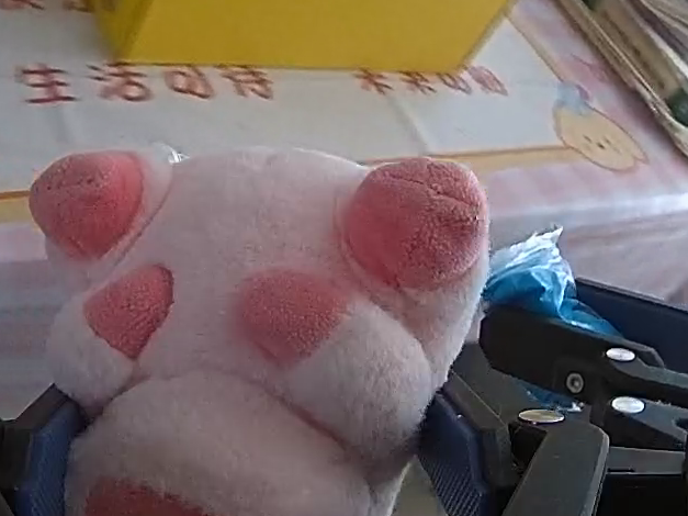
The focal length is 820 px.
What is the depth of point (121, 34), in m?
0.379
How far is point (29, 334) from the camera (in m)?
0.320
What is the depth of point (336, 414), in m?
0.112
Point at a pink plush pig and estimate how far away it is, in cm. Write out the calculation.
Position in the image: (262, 334)
Edge pixels: (57, 384), (448, 366)
Apparent size = sqrt((448 - 57)^2 + (384 - 366)^2) = 391 px
Physical size: about 5.9 cm
Distance from the camera = focal length * physical size / apparent size = 820 * 5.9 / 391 = 12.4 cm
